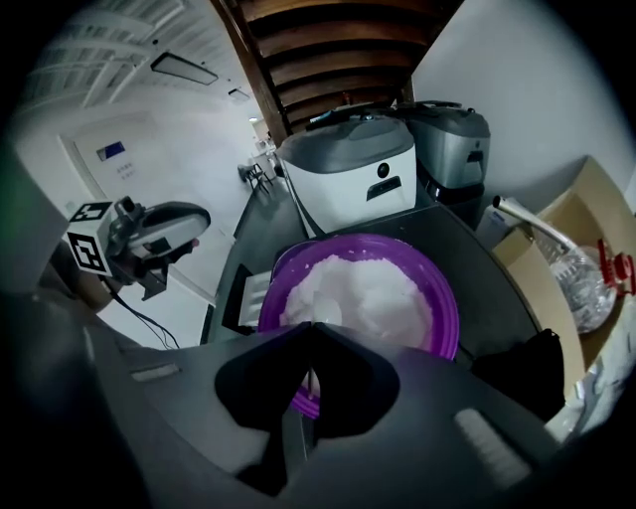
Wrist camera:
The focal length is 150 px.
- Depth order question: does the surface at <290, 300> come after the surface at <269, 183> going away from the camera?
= No.
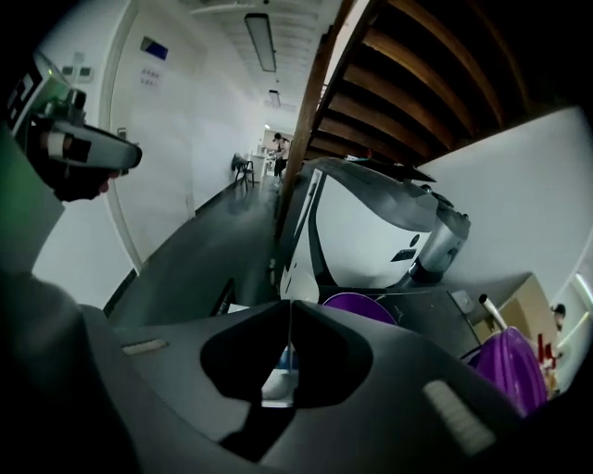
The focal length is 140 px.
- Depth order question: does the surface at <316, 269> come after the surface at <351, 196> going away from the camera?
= Yes.
